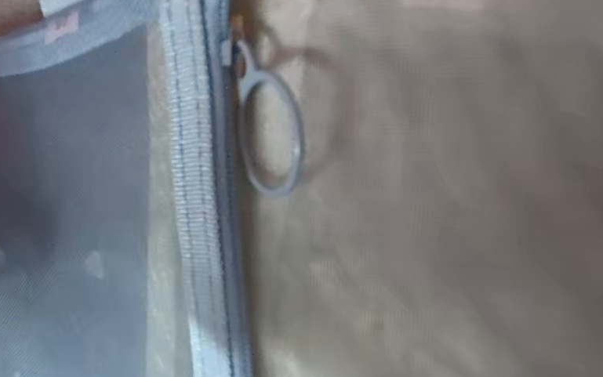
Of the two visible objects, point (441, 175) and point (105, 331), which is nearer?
point (441, 175)

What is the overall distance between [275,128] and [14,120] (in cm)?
9.4

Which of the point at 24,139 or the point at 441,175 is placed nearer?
the point at 441,175

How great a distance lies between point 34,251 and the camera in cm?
16.2

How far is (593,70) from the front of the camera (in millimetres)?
107

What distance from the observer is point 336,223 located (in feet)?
0.410

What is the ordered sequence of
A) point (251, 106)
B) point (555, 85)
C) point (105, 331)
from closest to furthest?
point (555, 85), point (251, 106), point (105, 331)

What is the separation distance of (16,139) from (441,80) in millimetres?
127

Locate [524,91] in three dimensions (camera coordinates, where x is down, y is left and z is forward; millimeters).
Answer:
(-16, -36, 110)

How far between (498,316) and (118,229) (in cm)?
9.3

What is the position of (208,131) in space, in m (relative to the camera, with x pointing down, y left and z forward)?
(-0.011, 0.020, 0.112)

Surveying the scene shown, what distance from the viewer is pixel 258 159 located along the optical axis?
5.10 inches

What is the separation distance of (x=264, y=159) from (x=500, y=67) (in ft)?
0.157

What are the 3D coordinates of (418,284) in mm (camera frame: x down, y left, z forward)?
(18, -21, 120)

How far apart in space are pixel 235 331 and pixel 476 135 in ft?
0.193

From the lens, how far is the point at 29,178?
159 mm

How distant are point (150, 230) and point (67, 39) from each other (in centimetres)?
5.4

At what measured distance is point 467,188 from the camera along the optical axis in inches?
4.53

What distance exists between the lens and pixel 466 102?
113mm

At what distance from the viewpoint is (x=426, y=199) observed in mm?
118

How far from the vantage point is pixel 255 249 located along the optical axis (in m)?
0.133

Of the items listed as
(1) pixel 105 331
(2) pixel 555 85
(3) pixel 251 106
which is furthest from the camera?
(1) pixel 105 331

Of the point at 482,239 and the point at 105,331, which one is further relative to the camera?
the point at 105,331
